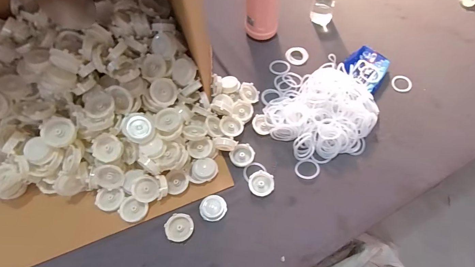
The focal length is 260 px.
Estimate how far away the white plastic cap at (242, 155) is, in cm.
64.3
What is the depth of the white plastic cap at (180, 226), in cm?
56.9
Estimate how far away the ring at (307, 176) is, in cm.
64.4
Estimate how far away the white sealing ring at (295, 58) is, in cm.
79.3
